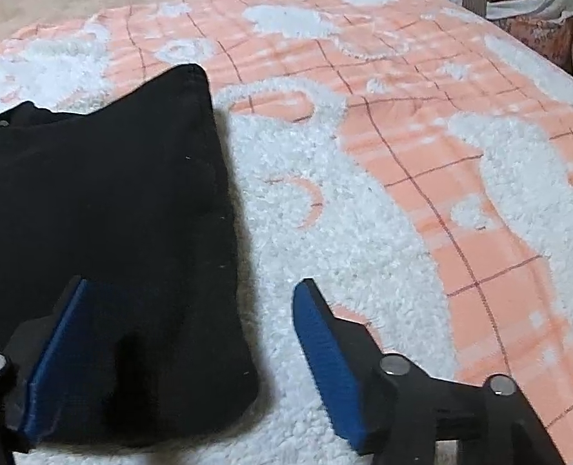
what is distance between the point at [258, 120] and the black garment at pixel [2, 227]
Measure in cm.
about 17.7 cm

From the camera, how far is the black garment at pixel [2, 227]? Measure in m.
about 0.174 m

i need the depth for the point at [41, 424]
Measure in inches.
about 2.3 in

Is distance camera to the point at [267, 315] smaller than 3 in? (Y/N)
N

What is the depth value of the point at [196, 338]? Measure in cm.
about 14.4 cm

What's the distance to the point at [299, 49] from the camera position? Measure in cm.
about 34.2 cm

